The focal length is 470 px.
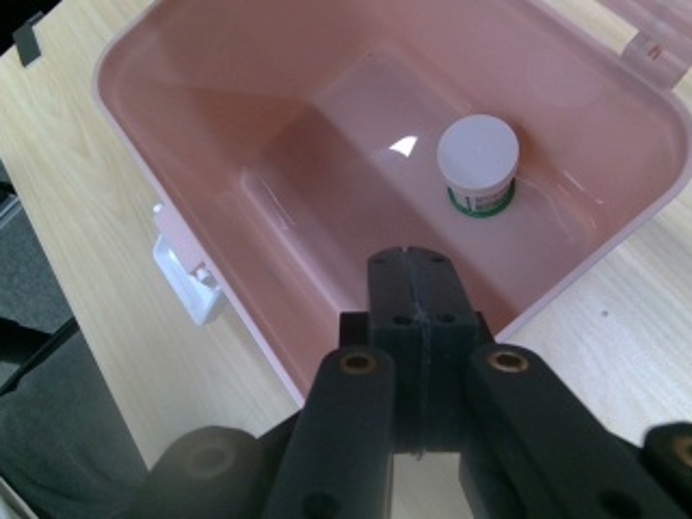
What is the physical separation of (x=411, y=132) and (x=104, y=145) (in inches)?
10.06

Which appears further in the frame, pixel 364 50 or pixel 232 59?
pixel 364 50

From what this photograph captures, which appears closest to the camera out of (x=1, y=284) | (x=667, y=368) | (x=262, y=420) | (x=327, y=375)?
(x=327, y=375)

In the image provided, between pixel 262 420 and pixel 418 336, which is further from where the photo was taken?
pixel 262 420

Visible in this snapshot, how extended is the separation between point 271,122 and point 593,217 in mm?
212

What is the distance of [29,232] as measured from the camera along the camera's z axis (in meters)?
1.281

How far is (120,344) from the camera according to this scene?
0.342m

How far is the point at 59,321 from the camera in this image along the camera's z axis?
46.63 inches

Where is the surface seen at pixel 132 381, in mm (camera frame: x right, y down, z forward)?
(-148, 85, 332)

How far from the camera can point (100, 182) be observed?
0.382 m

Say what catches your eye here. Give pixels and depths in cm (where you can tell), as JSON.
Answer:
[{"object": "jar", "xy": [478, 152], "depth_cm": 23.0}, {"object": "box", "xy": [232, 293]}]

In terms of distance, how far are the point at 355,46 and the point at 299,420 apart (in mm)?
309

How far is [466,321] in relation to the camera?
8.2cm

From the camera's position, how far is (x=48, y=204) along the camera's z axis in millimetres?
394

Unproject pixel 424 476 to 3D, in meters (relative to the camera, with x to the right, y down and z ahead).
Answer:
(0.044, 0.122, 0.261)

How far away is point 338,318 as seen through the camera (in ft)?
0.961

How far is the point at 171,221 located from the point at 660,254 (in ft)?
0.815

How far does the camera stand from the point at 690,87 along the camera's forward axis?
26.1cm
